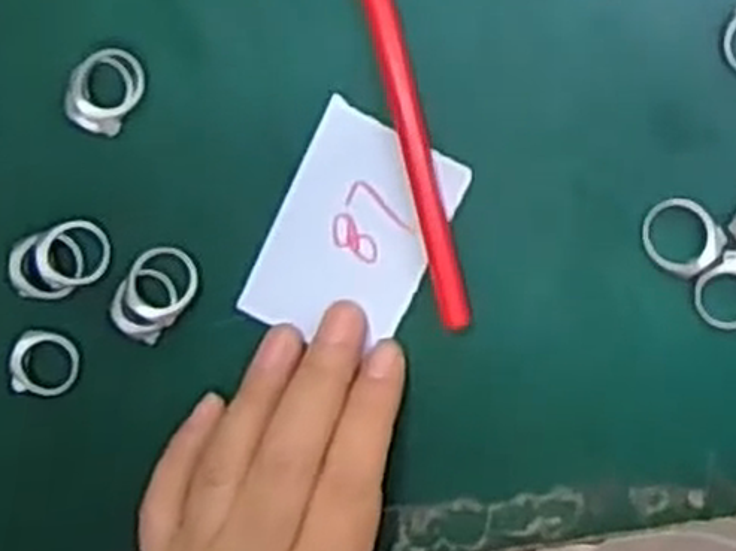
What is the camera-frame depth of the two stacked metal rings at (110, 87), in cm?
35.8
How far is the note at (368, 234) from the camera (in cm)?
35.5
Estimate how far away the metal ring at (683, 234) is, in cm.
33.6
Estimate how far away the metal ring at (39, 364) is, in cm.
36.3
